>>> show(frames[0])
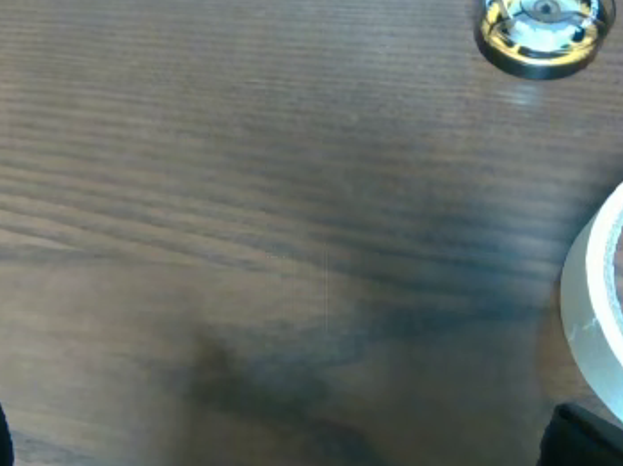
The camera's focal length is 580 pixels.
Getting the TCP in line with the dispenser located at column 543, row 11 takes one hundred two millimetres right and fifty-two millimetres up.
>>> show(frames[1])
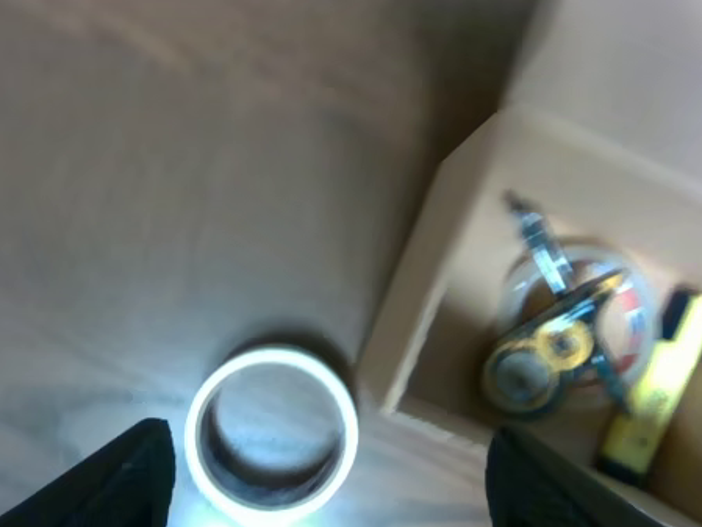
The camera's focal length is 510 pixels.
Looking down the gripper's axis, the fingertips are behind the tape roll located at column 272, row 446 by one hundred forty-seven millimetres.
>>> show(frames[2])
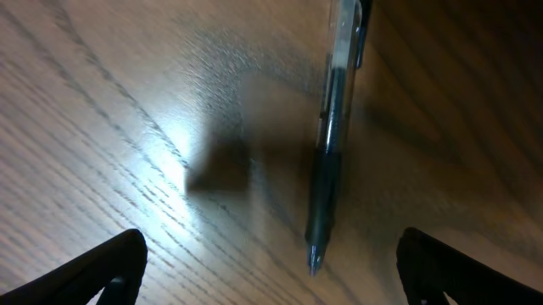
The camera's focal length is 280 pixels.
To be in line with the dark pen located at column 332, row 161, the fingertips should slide twenty-six millimetres right.
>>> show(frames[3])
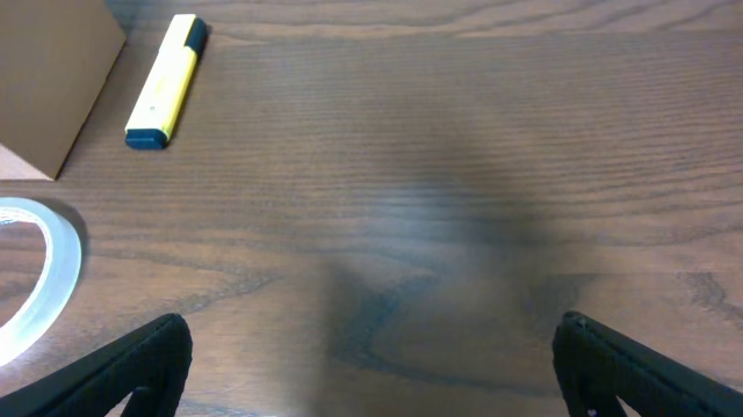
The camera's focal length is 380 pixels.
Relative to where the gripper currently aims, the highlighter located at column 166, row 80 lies one hundred thirty-four millimetres left and forty-five millimetres up.
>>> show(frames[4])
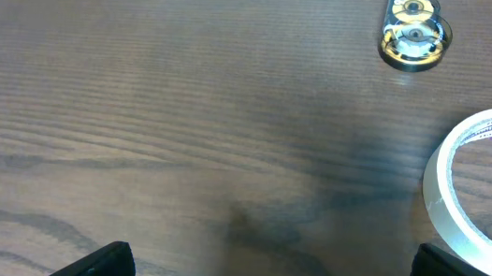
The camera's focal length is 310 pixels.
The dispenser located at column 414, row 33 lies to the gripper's right.
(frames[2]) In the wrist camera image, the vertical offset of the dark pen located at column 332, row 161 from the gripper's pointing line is twenty-one millimetres up.
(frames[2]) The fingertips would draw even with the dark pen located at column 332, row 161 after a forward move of twenty-eight millimetres.
